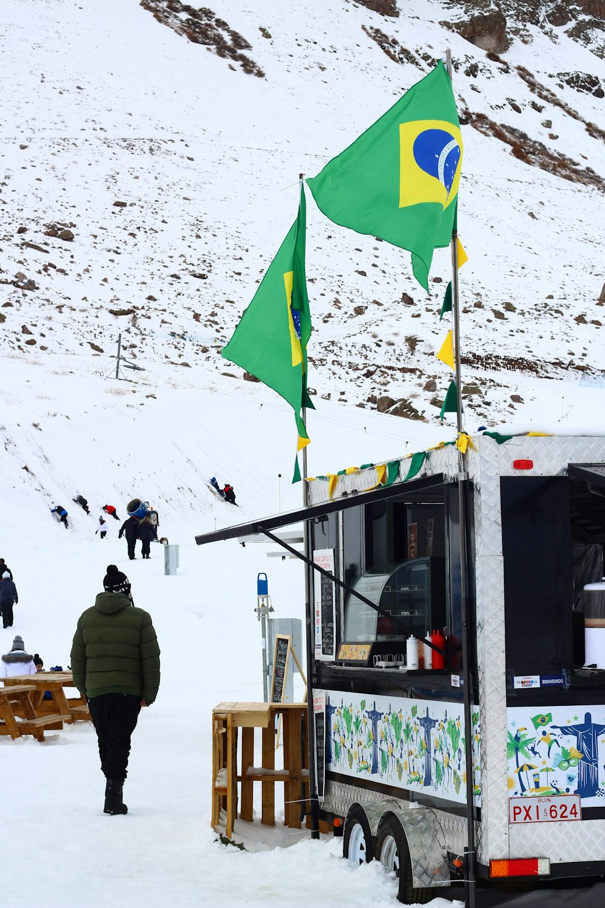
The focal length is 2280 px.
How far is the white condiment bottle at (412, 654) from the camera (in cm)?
1301.6
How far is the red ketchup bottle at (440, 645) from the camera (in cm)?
1276.6
